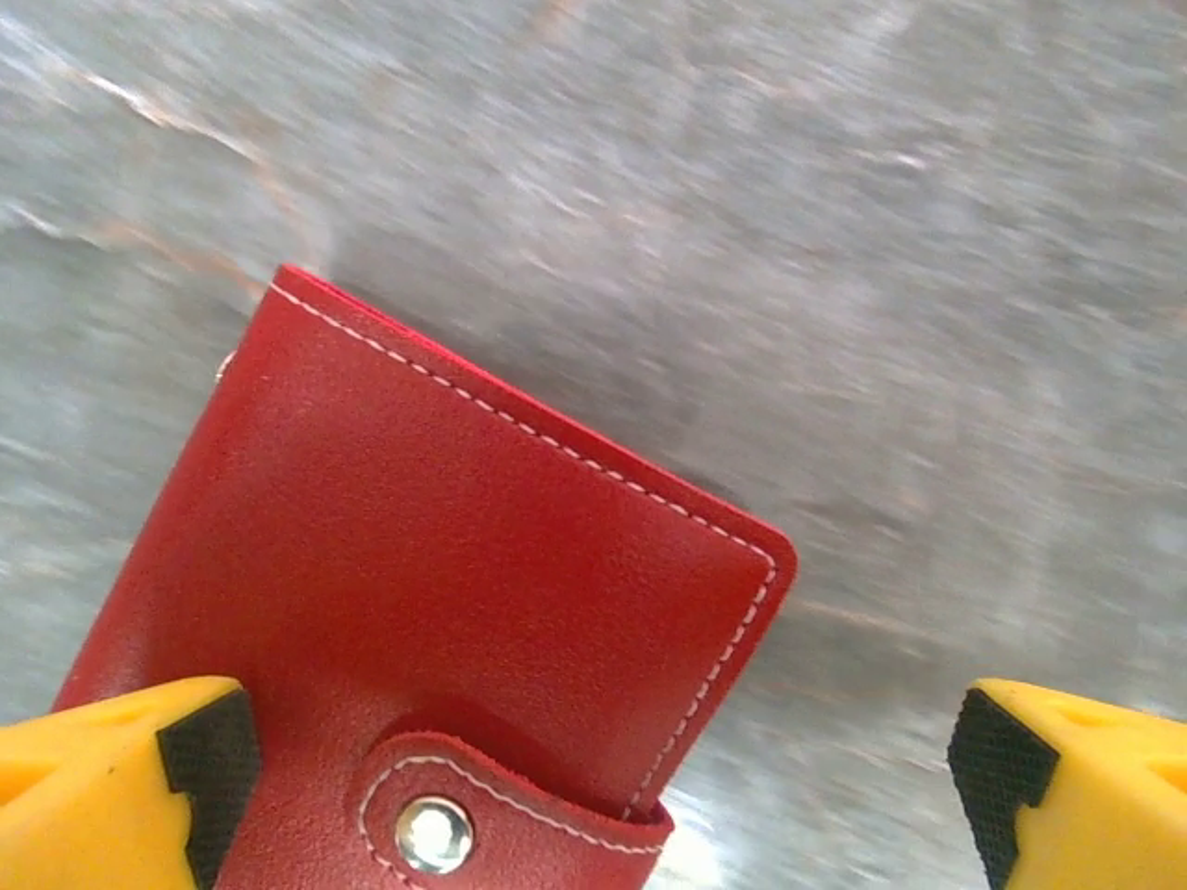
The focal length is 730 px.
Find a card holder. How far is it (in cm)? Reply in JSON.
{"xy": [390, 542], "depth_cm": 8.9}
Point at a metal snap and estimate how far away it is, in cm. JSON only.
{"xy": [434, 833], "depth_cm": 8.9}
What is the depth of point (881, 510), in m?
0.11
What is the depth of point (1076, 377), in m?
0.11
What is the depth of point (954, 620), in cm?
10.9
